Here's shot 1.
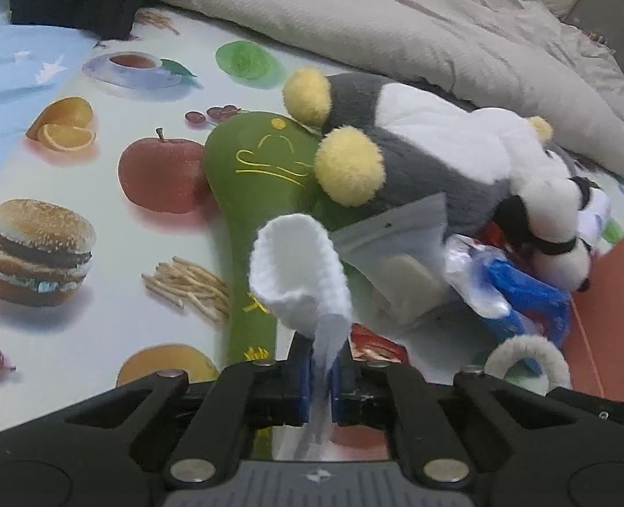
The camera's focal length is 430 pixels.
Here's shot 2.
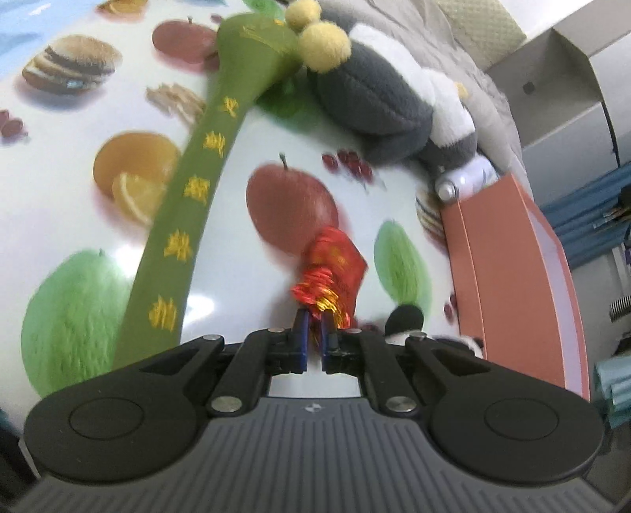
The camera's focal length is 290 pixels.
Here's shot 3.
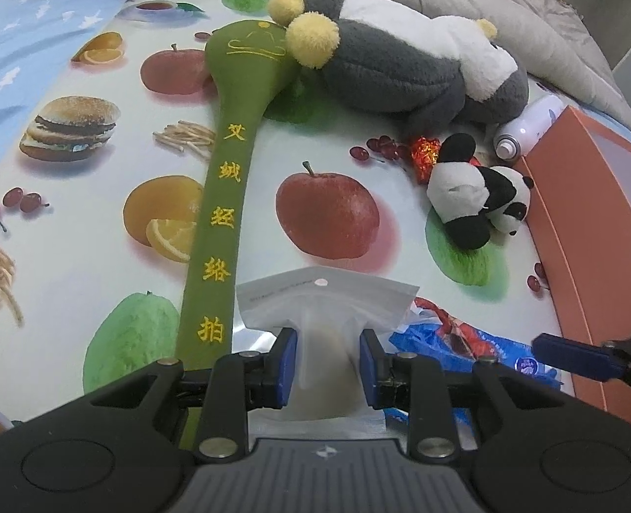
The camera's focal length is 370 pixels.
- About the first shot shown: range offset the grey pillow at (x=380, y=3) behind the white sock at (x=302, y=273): 46.2 cm
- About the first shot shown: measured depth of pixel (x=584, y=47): 102.4 cm
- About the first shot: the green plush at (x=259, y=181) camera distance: 30.1 cm
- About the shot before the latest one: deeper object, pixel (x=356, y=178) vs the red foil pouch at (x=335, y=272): Pixel (x=356, y=178)
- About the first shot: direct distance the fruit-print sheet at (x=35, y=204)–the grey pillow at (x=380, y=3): 57.2 cm
